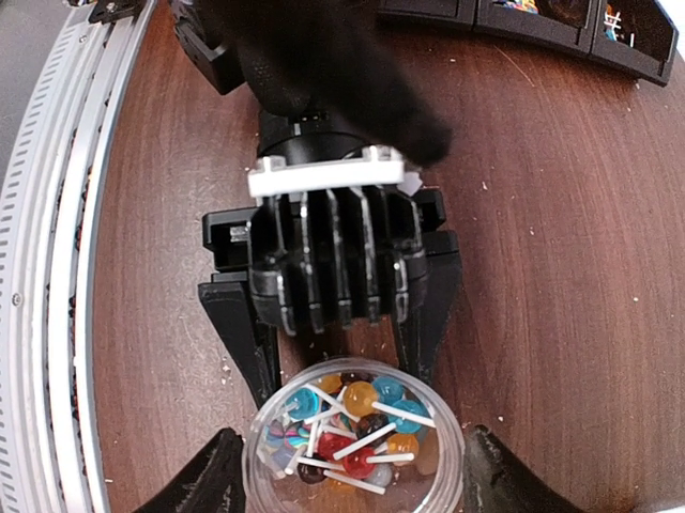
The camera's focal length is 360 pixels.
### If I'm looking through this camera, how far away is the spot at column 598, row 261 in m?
0.233 m

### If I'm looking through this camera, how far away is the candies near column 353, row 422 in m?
0.138 m

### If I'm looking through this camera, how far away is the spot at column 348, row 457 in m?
0.135 m

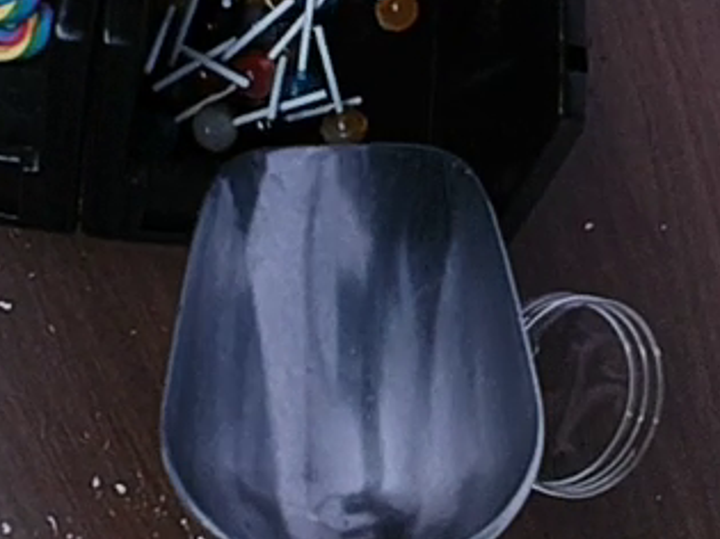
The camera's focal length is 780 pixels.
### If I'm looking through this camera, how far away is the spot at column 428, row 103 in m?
0.268 m

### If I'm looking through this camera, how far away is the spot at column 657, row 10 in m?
0.391 m

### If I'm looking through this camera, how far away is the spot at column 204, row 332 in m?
0.120 m

